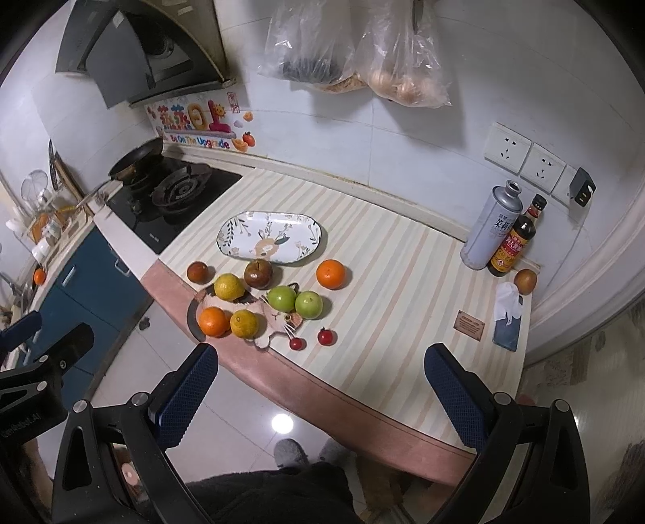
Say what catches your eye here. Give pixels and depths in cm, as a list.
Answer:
- cat-shaped mat [262,315]: 52.4 cm
- sauce bottle [513,242]: 43.5 cm
- phone [505,331]: 44.2 cm
- empty oval floral plate [269,238]: 63.2 cm
- brown fruit [525,281]: 46.8 cm
- metal can [489,226]: 43.6 cm

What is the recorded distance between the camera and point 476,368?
1.378ft

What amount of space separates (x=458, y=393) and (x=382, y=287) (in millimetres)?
473

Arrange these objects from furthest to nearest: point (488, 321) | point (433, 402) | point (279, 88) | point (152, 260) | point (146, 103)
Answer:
point (146, 103)
point (152, 260)
point (279, 88)
point (488, 321)
point (433, 402)

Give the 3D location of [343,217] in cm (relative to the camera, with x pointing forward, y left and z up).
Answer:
(66.4, -6.2, 15.5)

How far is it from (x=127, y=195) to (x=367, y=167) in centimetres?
107.0

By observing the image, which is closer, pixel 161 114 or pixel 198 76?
pixel 198 76

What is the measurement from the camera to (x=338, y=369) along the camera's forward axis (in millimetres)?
453

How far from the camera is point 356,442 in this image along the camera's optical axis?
0.37m

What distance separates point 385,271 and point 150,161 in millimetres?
1043

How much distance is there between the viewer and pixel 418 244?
60.0cm

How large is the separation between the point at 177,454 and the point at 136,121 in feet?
5.98

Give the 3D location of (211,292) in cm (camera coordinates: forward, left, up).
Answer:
(56.2, 26.3, -4.4)

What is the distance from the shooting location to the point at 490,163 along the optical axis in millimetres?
404

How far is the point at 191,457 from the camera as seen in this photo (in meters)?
0.93

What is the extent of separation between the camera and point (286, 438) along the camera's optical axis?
101.5 cm

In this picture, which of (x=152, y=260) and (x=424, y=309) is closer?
(x=424, y=309)

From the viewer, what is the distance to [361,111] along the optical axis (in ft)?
1.59
